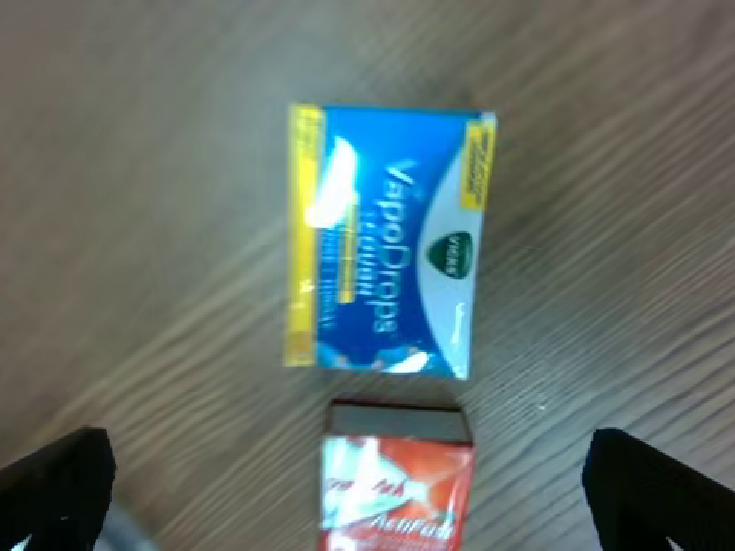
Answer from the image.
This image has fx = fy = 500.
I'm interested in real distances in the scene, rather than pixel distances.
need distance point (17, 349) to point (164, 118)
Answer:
Straight line: 15.0 centimetres.
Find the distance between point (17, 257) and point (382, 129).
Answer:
The distance is about 19.5 centimetres.
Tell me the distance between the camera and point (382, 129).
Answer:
The camera is 19.5 centimetres from point (382, 129).
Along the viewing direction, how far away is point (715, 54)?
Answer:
About 21.0 centimetres from the camera.
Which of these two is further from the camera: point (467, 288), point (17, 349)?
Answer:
Point (17, 349) is deeper.
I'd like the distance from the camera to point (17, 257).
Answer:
It's 24.2 centimetres away.
